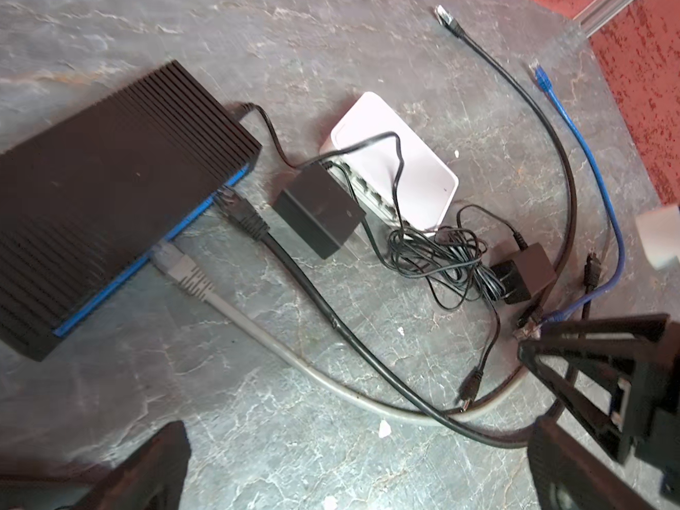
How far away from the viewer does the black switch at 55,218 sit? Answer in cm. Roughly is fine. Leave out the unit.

15

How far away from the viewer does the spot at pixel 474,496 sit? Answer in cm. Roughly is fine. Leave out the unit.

23

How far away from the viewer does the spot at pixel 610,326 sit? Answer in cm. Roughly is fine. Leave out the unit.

23

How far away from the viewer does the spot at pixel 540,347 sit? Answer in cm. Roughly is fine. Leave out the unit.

23

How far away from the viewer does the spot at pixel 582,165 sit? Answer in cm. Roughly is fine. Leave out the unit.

44

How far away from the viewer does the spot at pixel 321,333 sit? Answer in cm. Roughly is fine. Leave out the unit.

22

